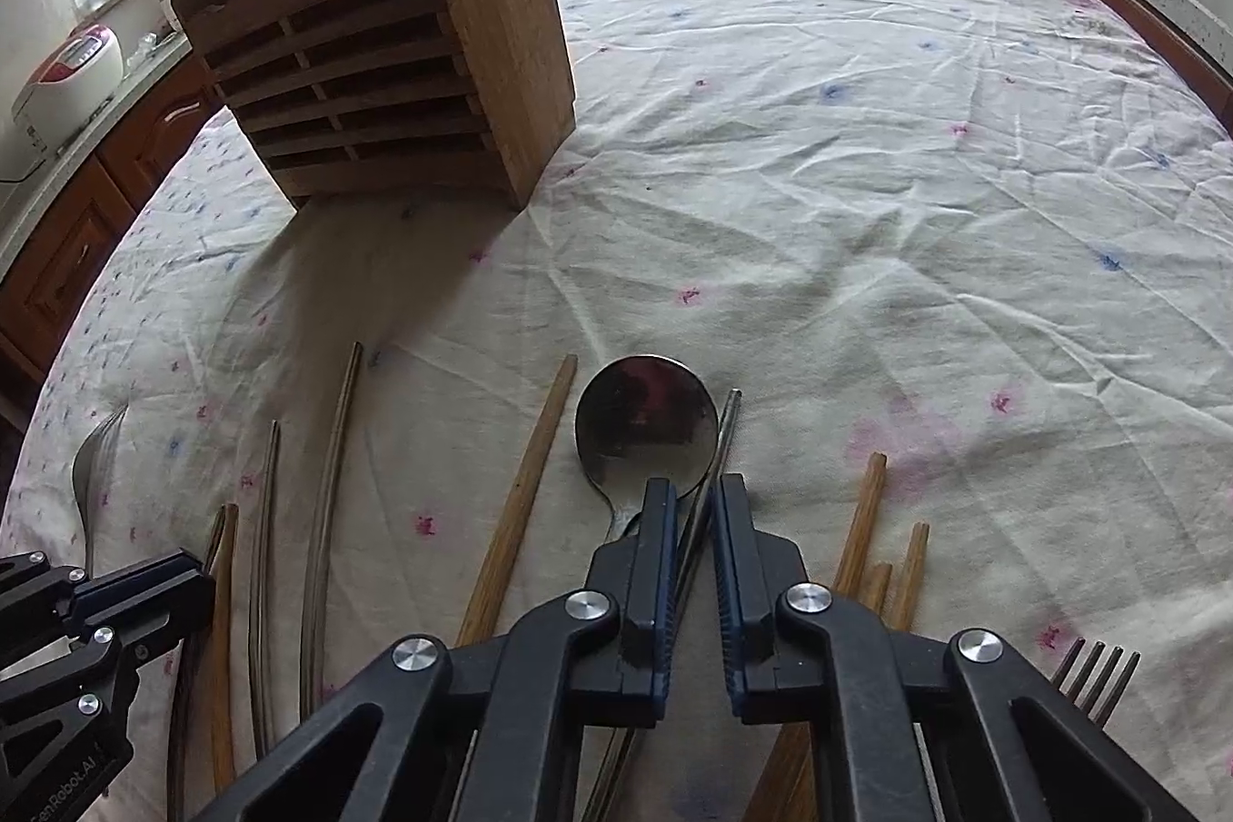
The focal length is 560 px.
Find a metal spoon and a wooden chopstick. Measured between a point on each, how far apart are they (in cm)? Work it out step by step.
Metal spoon: at (642, 415), depth ~ 13.3 cm
Wooden chopstick: at (482, 616), depth ~ 11.4 cm
Offset across the image ~ 5.9 cm
Depth offset = 13.3 - 11.4 = 1.9 cm
Straight-line distance = sqrt(offset across the image**2 + depth offset**2) = sqrt(5.9**2 + 1.9**2) = 6.2 cm
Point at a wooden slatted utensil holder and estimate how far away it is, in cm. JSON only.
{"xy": [381, 37], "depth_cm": 13.9}
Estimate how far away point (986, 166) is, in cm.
18.4
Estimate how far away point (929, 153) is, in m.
0.190
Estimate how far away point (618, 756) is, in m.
0.095
